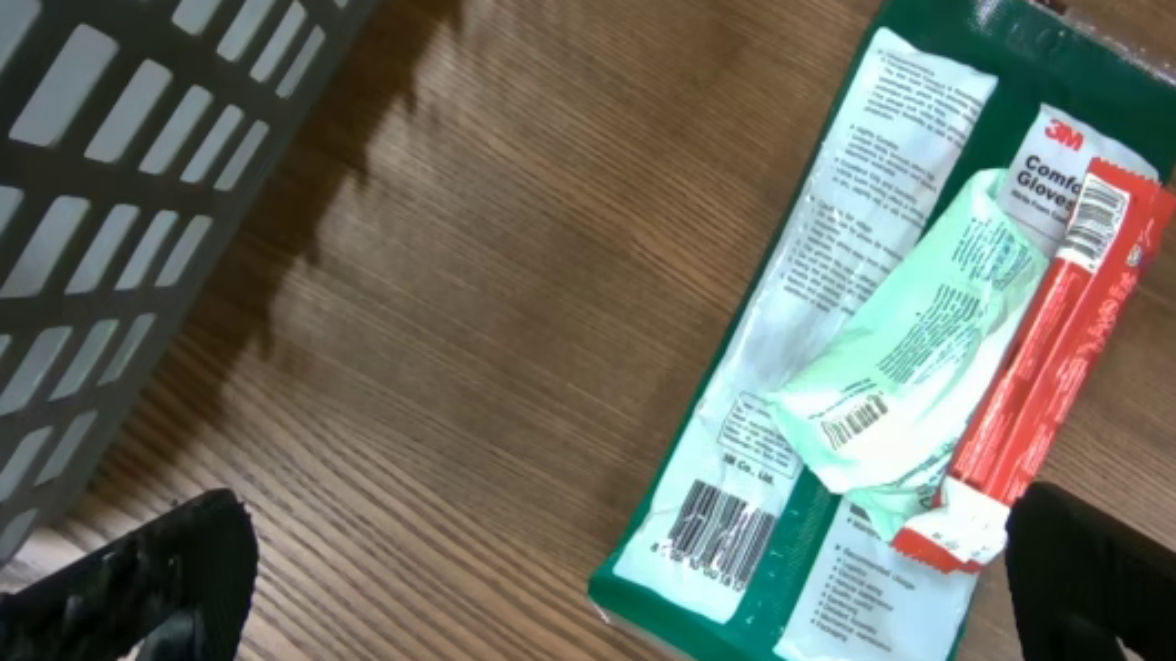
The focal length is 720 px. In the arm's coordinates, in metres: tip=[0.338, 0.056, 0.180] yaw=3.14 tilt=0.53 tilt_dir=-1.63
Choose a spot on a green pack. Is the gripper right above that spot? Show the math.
Green pack: at (751, 573)
Going straight down, the gripper lands at: (613, 395)
Gap right in the picture: about 0.052 m
Gap up in the picture: about -0.065 m
Picture right, in the arm's axes = (cos(yaw), sin(yaw)) = (cos(3.14), sin(3.14)) = (-1.000, 0.002)
Picture up, in the arm's axes = (-sin(yaw), cos(yaw)) = (-0.002, -1.000)
Move = gap right * picture right + gap up * picture up = 0.052 * (-1.000, 0.002) + (-0.065) * (-0.002, -1.000) = (-0.052, 0.065) m
Target = tip + move = (0.338, 0.056) + (-0.052, 0.065) = (0.286, 0.121) m
Length of the move = sqrt((-0.052)^2 + 0.065^2) = 0.083 m
Lined up (within 0.02 m)? 0.083 >= 0.02, so no
